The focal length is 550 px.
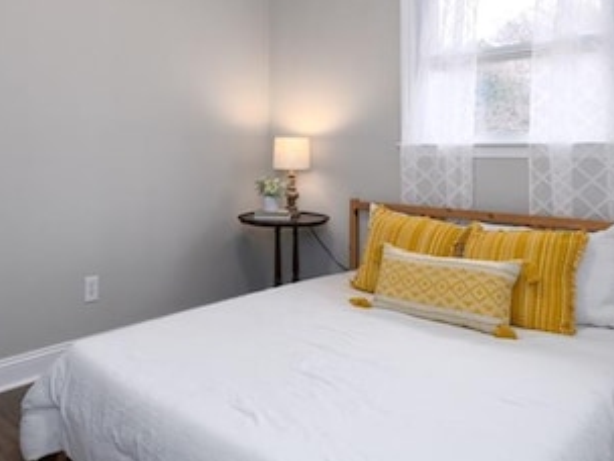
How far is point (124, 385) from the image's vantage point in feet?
5.72

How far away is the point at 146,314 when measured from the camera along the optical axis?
3.27 m

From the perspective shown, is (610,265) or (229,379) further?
(610,265)

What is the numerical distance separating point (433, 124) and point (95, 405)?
2330 mm

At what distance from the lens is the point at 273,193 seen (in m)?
3.67

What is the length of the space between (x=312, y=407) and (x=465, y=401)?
44 centimetres

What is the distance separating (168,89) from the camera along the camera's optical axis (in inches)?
127

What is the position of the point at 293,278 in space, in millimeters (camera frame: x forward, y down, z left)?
(3664, 289, 118)

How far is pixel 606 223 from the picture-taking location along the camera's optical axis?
2.83m

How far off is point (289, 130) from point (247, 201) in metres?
0.58

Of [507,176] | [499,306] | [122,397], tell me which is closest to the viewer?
[122,397]

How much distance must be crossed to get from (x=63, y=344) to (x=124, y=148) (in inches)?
44.2

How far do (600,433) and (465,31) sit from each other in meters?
2.09

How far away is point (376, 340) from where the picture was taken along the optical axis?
2.22 metres

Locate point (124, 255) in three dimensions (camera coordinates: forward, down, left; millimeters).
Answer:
(3097, 148, 1068)

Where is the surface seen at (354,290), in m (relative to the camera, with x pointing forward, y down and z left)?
(2.95, 0.28, -0.20)

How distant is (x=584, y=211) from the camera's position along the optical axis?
291 cm

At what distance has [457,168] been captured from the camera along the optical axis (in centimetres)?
319

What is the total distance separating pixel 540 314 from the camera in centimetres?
253

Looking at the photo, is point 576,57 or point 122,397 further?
point 576,57

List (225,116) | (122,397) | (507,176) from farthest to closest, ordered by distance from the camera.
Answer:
(225,116) > (507,176) > (122,397)

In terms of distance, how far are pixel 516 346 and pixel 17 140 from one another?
2.32 metres

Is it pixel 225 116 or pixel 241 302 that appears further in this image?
pixel 225 116
